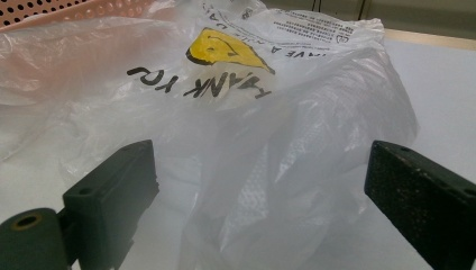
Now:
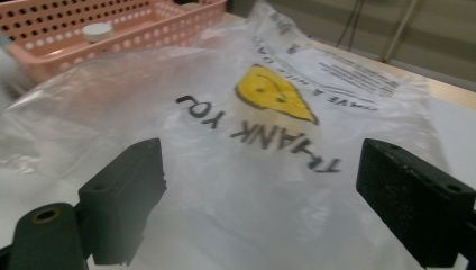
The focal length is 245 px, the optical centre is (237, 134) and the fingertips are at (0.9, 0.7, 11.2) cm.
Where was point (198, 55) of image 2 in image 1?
[145, 27]
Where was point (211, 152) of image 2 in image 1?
[164, 111]
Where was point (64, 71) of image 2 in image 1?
out of view
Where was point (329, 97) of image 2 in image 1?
[287, 52]
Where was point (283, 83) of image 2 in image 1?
[236, 43]
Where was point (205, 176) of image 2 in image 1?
[157, 132]
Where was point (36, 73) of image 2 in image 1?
out of view
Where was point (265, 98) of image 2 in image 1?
[216, 55]
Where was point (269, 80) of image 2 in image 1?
[221, 40]
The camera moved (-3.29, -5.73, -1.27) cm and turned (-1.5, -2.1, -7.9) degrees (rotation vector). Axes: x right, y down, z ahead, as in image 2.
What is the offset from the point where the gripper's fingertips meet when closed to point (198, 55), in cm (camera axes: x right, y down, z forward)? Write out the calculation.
Same point in image 1: (145, 27)
Lens distortion: small
Corrected for the turn = (145, 27) rotated by (1.5, 2.1, 7.9) degrees = (170, 10)
Parallax in y = 10 - 55 = -45 px
Pixels from centre = 10 - 134 = -124 px
Depth = (focal length · move down - pixels from centre · move ahead) / parallax = (245 · (-5.73) - (-124) · (-1.27)) / (-45) = (-1403.85 - 157.48) / (-45) = -1561.33 / (-45) = 34.7 cm
Right of the camera = (x - centre x) · depth / focal length = (198 - 237) · 34.7 / 245 = -5.5 cm
Down from the camera = (y - centre y) · depth / focal length = (55 - 134) · 34.7 / 245 = -11.2 cm
From the fingertips = (right, down, depth) - fingertips = (-5.5, -11.2, 34.7) - (0.9, 0.7, 11.2) = (-6.4, -11.9, 23.5) cm
Would the fingertips close on that exact spot? no
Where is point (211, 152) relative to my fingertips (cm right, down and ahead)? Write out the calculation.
Same point in image 1: (164, 111)
Lens distortion: small
Corrected for the turn = (164, 111) rotated by (1.5, 2.1, 7.9) degrees = (178, 96)
Parallax in y = 96 - 152 = -56 px
Pixels from centre = 96 - 134 = -38 px
Depth = (focal length · move down - pixels from centre · move ahead) / parallax = (245 · (-5.73) - (-38) · (-1.27)) / (-56) = (-1403.85 - 48.26) / (-56) = -1452.11 / (-56) = 25.9 cm
Right of the camera = (x - centre x) · depth / focal length = (211 - 237) · 25.9 / 245 = -2.7 cm
Down from the camera = (y - centre y) · depth / focal length = (152 - 134) · 25.9 / 245 = 1.9 cm
From the fingertips = (right, down, depth) - fingertips = (-2.7, 1.9, 25.9) - (0.9, 0.7, 11.2) = (-3.6, 1.2, 14.7) cm
Would the fingertips close on that exact spot? no
